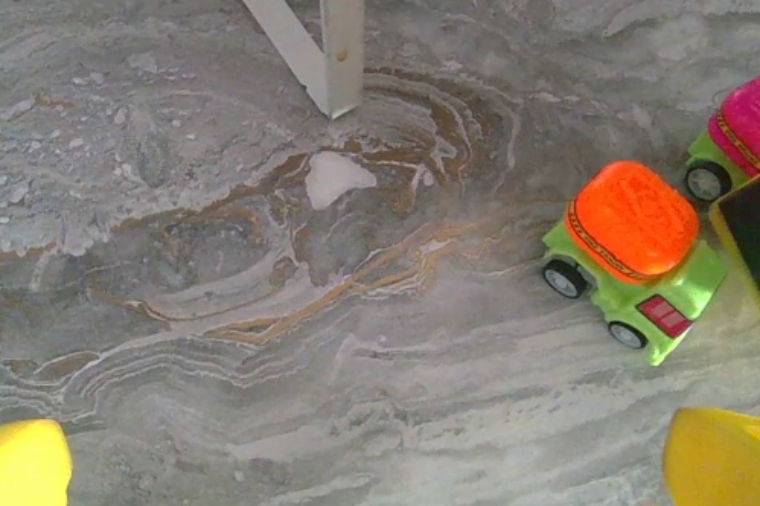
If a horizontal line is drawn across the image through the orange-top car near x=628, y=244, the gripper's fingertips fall below it.
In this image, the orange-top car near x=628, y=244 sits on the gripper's right.
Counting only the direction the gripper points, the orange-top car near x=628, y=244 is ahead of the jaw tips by 6 centimeters.
